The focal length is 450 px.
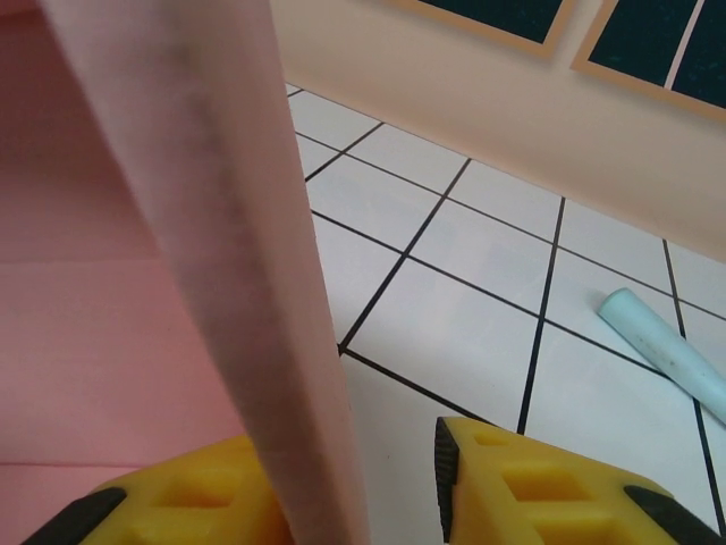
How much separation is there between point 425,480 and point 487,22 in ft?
1.354

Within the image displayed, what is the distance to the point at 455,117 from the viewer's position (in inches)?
18.76

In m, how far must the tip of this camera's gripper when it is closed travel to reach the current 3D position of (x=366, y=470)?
0.110

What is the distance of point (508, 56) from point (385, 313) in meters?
0.314

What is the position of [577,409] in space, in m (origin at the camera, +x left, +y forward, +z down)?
(-0.118, 0.243, 0.072)

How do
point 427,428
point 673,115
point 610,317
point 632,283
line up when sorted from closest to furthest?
point 427,428 < point 610,317 < point 632,283 < point 673,115

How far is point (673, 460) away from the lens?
0.232m

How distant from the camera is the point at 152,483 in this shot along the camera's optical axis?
0.214 feet

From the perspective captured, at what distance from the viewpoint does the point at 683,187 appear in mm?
425

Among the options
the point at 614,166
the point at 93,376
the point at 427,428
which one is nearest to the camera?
the point at 93,376

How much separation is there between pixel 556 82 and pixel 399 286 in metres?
0.287

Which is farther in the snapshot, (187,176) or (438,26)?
(438,26)

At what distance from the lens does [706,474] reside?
23.0 cm

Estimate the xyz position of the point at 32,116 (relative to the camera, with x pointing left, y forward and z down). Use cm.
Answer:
(6.1, 8.3, -3.0)

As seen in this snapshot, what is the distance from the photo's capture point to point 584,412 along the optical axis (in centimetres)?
24.2

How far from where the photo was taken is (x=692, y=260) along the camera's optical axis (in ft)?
1.322

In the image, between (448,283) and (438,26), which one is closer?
(448,283)

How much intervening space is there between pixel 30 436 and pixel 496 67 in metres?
0.459

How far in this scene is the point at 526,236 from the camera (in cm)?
36.9

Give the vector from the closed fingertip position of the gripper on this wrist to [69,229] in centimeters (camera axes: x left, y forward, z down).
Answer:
(6.7, 0.5, -4.5)

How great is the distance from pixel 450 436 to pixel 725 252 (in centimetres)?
49.0

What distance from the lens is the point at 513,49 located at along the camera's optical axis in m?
0.425

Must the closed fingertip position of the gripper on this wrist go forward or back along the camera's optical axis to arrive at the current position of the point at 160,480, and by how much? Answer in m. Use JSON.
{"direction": "back", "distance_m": 0.027}

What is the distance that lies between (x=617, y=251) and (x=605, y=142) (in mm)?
120

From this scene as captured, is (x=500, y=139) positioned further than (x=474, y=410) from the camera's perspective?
Yes

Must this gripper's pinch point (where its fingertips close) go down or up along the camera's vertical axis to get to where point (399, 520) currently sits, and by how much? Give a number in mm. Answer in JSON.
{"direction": "down", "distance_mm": 63}

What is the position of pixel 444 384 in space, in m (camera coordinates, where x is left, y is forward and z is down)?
(-0.043, 0.236, 0.056)
